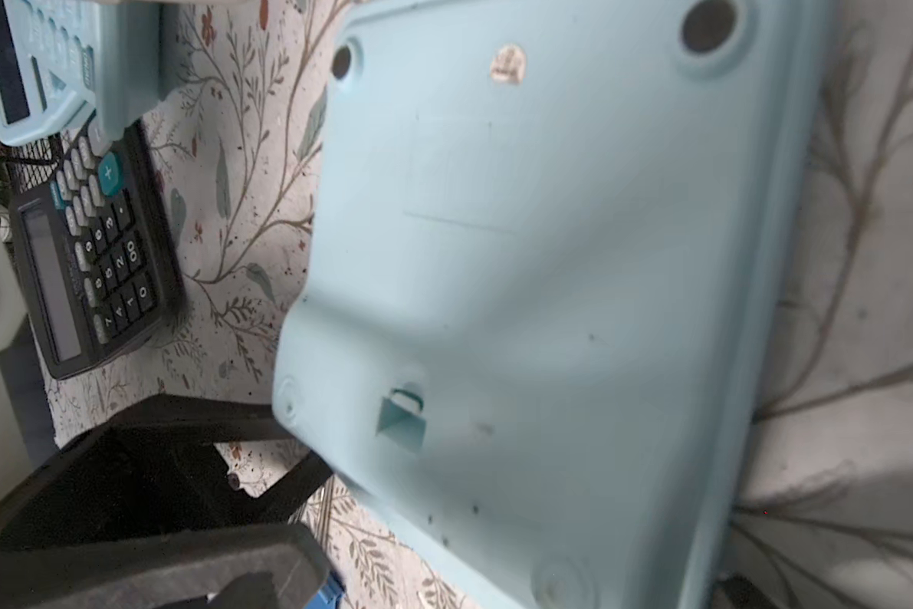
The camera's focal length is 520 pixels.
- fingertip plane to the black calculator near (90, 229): 22.8 centimetres.
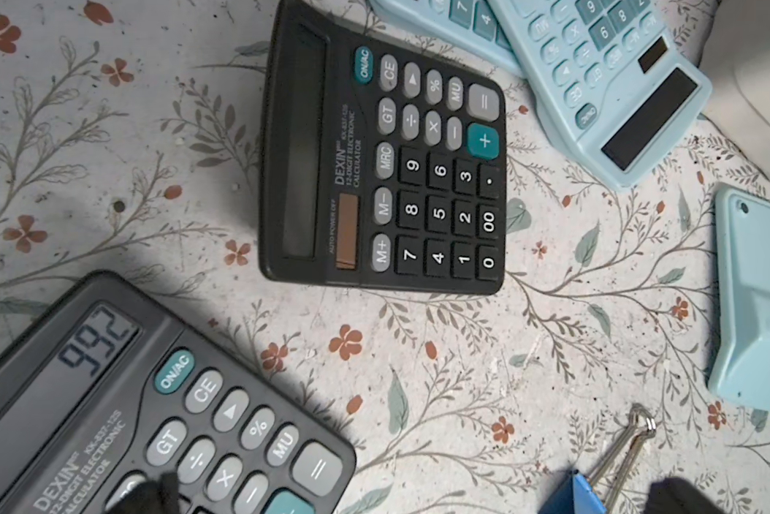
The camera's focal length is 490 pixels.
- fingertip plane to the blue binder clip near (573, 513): 11.2 centimetres.
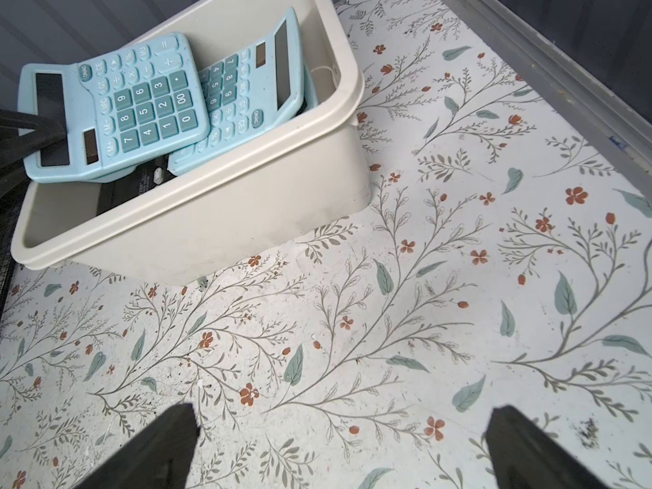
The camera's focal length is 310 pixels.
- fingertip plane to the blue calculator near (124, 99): 23.3 centimetres.
